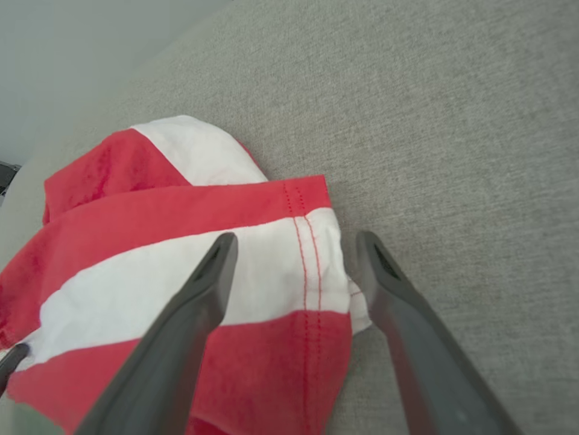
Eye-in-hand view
[request] Can you tell how far the spot at (523, 368) is from the camera?
[reply] about 4.0 in
[request] The spot at (274, 61) or the spot at (218, 258): which one is nearer the camera?
[reply] the spot at (218, 258)
[request] I want to know how far the spot at (190, 213) is from the spot at (523, 368).
[reply] about 5.6 in
[request] Which object lies further away from the lens, the spot at (158, 185) or the spot at (77, 64)?
[reply] the spot at (77, 64)
[request] Is the spot at (478, 293) nearer to the camera than the spot at (190, 213), or the other way round?
[reply] the spot at (478, 293)
[request] What's the 3D distance the spot at (274, 61) to the spot at (158, 185)?
[reply] about 4.4 in
